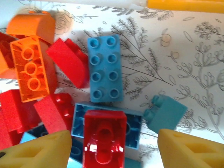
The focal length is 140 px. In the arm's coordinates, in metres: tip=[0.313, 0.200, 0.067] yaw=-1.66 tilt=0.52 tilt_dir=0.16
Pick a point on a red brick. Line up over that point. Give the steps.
Red brick: pixel (104, 138)
Where the gripper would land: (116, 131)
Gap right in the picture ≈ -0.010 m
Gap up in the picture ≈ -0.005 m
Picture right, in the arm's axes = (cos(yaw), sin(yaw)) = (cos(-1.66), sin(-1.66)) = (-0.089, -0.996)
Picture up, in the arm's axes = (-sin(yaw), cos(yaw)) = (0.996, -0.089)
Move = gap right × picture right + gap up × picture up = -0.010 × (-0.089, -0.996) + (-0.005) × (0.996, -0.089) = (-0.004, 0.010) m
Target = tip + move = (0.313, 0.200) + (-0.004, 0.010) = (0.309, 0.210) m
Length of the move = √((-0.004)² + 0.010²) = 0.011 m
Lined up before the move (within 0.02 m)? 0.011 < 0.02, so yes
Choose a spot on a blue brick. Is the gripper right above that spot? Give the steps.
Blue brick: pixel (134, 122)
Where the gripper would land: (116, 131)
Gap right in the picture ≈ 0.014 m
Gap up in the picture ≈ 0.002 m
Picture right, in the arm's axes = (cos(yaw), sin(yaw)) = (cos(-1.66), sin(-1.66)) = (-0.089, -0.996)
Picture up, in the arm's axes = (-sin(yaw), cos(yaw)) = (0.996, -0.089)
Move = gap right × picture right + gap up × picture up = 0.014 × (-0.089, -0.996) + 0.002 × (0.996, -0.089) = (0.001, -0.014) m
Target = tip + move = (0.313, 0.200) + (0.001, -0.014) = (0.314, 0.186) m
Length of the move = √(0.001² + (-0.014)²) = 0.014 m
Lined up (within 0.02 m)? 0.014 < 0.02, so yes
